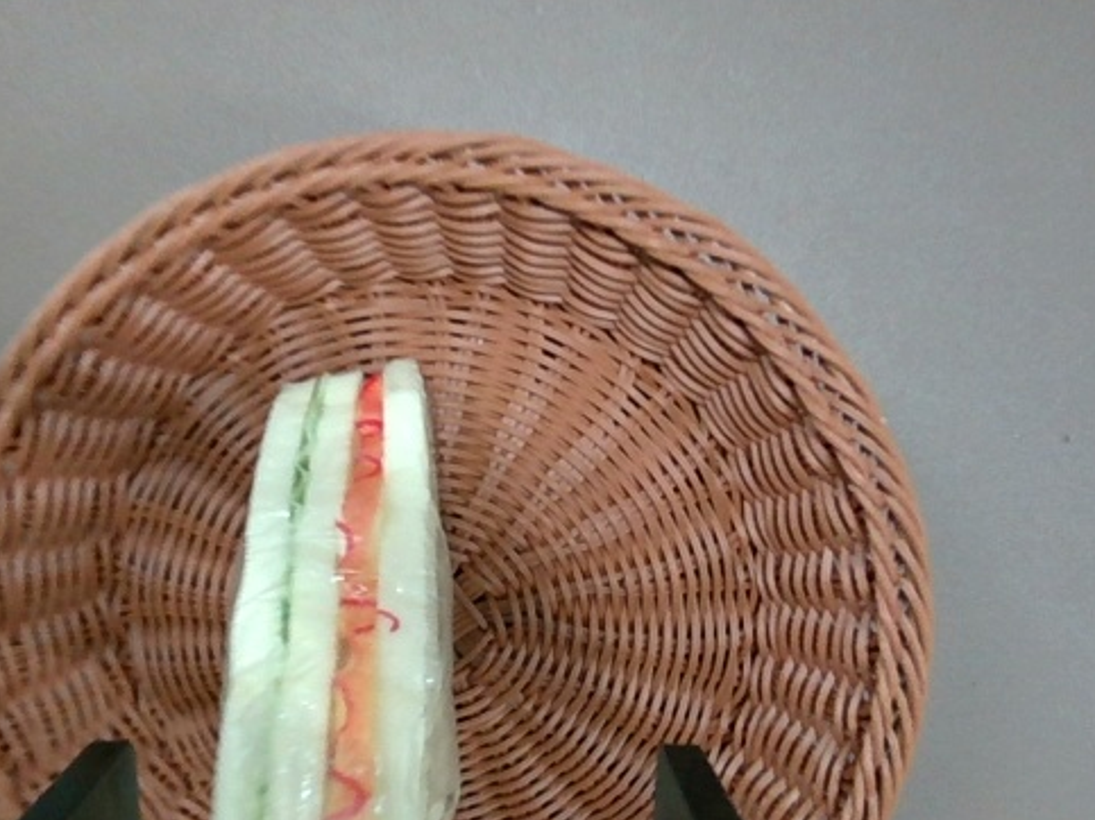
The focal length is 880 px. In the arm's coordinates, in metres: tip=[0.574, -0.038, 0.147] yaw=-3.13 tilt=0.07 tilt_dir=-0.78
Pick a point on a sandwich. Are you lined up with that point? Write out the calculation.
Sandwich: pixel (338, 646)
Where the gripper would land: (429, 663)
Gap right in the image ≈ -0.022 m
Gap up in the image ≈ 0.005 m
Image right, in the arm's axes = (cos(yaw), sin(yaw)) = (cos(-3.13), sin(-3.13)) = (-1.000, -0.012)
Image up, in the arm's axes = (-sin(yaw), cos(yaw)) = (0.012, -1.000)
Move = gap right · image right + gap up · image up = -0.022 · (-1.000, -0.012) + 0.005 · (0.012, -1.000) = (0.022, -0.005) m
Goal = tip + move = (0.574, -0.038) + (0.022, -0.005) = (0.596, -0.043) m
Length of the move = √(0.022² + (-0.005)²) = 0.023 m
Lined up (within 0.02 m)? 0.023 ≥ 0.02, so no
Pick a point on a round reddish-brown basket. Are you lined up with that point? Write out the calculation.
Round reddish-brown basket: pixel (690, 490)
Where the gripper would land: (429, 663)
Gap right in the image ≈ 0.079 m
Gap up in the image ≈ 0.032 m
Image right, in the arm's axes = (cos(yaw), sin(yaw)) = (cos(-3.13), sin(-3.13)) = (-1.000, -0.012)
Image up, in the arm's axes = (-sin(yaw), cos(yaw)) = (0.012, -1.000)
Move = gap right · image right + gap up · image up = 0.079 · (-1.000, -0.012) + 0.032 · (0.012, -1.000) = (-0.079, -0.033) m
Goal = tip + move = (0.574, -0.038) + (-0.079, -0.033) = (0.495, -0.071) m
Length of the move = √((-0.079)² + (-0.033)²) = 0.086 m
Lined up (within 0.02 m)? 0.086 ≥ 0.02, so no
